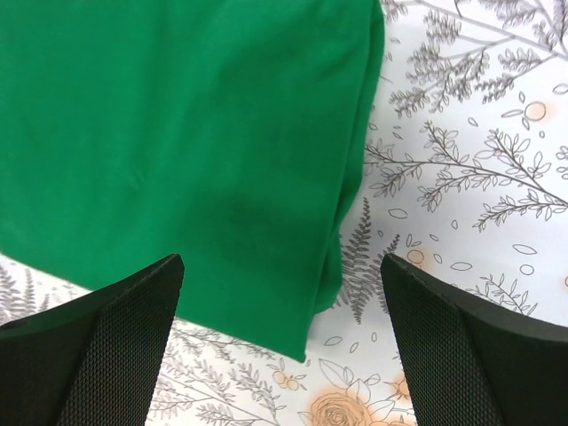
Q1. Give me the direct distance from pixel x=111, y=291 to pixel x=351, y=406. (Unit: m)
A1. 0.190m

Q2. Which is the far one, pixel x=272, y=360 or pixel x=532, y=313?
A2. pixel x=272, y=360

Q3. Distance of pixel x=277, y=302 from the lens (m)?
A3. 0.199m

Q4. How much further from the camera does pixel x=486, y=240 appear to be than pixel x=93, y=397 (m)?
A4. 0.106m

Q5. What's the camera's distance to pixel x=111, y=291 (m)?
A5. 0.100m

